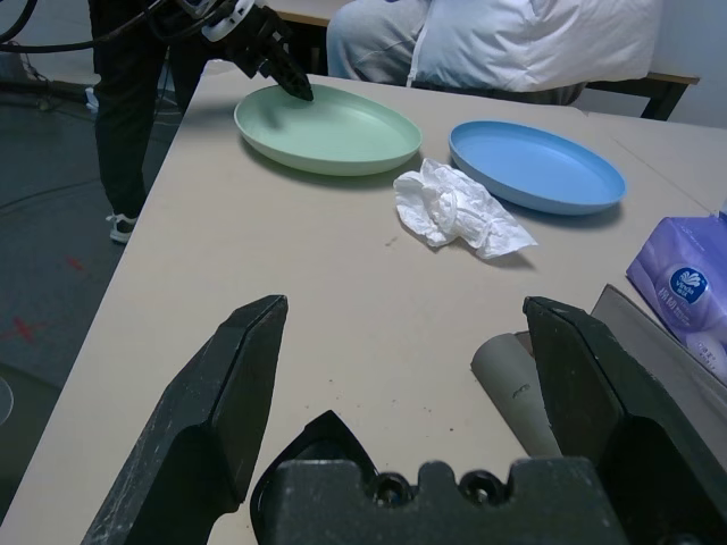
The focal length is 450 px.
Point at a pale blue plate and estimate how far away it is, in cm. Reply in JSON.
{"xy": [531, 167], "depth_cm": 50.0}
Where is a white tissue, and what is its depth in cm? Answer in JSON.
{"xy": [443, 204], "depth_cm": 34.7}
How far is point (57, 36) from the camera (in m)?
1.678
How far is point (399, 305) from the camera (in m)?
0.292
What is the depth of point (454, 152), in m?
0.449
